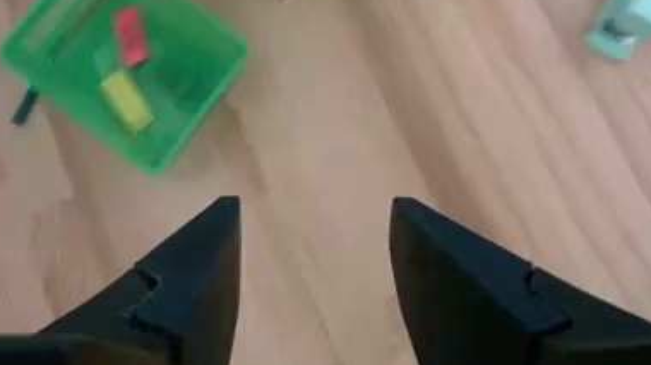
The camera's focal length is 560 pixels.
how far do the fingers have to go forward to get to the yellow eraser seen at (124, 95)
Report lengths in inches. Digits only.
12.6

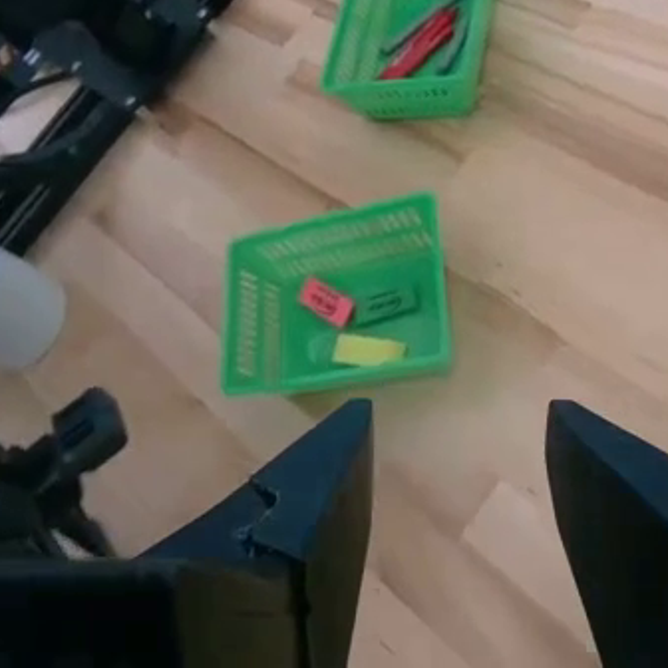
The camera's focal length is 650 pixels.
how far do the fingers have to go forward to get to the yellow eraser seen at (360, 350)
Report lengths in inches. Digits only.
12.1

